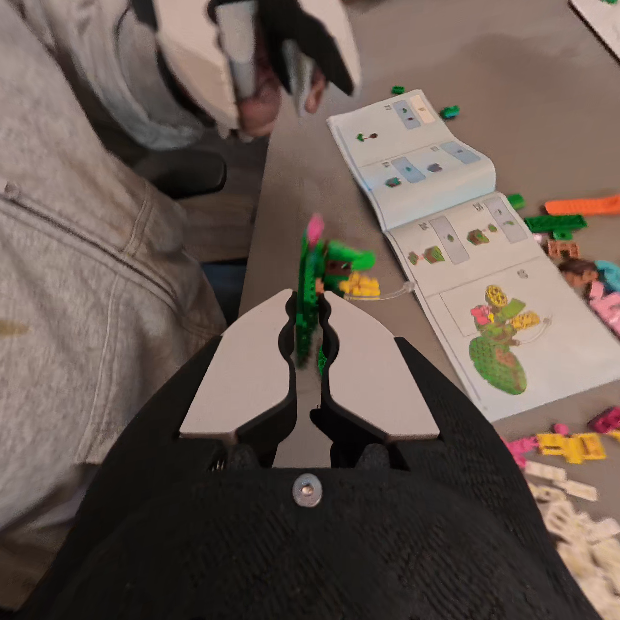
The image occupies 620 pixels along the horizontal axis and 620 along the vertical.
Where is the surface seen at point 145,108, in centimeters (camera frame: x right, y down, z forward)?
(-14.4, -17.6, 22.8)

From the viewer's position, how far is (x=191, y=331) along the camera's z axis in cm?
29.4

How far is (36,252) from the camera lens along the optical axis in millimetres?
162

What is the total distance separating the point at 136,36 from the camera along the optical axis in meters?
0.19

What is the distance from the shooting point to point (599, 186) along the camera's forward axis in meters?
0.26

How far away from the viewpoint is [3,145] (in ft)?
0.51

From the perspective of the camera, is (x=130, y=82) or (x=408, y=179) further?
(x=408, y=179)

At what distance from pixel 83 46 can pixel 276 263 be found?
8.93 inches

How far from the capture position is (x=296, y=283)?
0.891 ft

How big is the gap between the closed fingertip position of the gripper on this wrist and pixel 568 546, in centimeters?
23.3

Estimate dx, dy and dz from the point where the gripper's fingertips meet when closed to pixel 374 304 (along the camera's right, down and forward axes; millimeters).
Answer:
(63, 3, 107)

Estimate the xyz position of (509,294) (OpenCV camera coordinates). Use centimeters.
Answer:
(18.0, -1.4, 23.5)

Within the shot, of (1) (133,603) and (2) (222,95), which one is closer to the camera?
(1) (133,603)

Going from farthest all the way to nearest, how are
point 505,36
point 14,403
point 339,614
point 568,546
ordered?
point 505,36, point 568,546, point 14,403, point 339,614

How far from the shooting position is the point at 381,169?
301 mm

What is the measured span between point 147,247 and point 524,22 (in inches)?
22.57

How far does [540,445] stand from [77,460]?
0.33 metres

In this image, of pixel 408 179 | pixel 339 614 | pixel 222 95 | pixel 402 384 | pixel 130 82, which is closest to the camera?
pixel 339 614

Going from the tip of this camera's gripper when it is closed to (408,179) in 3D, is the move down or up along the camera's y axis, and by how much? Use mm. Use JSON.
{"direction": "up", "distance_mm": 133}

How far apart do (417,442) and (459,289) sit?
8.64 inches

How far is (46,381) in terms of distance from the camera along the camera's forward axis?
0.524 ft

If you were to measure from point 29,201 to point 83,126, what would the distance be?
0.09 metres

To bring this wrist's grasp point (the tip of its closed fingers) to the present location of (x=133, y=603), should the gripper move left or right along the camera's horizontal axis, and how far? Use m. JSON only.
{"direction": "left", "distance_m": 0.025}

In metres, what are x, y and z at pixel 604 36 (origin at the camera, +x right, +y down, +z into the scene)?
(0.365, -0.340, 0.323)

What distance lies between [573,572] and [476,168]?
0.33 m

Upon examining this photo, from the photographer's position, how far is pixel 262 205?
0.32 metres

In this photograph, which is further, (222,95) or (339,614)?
(222,95)
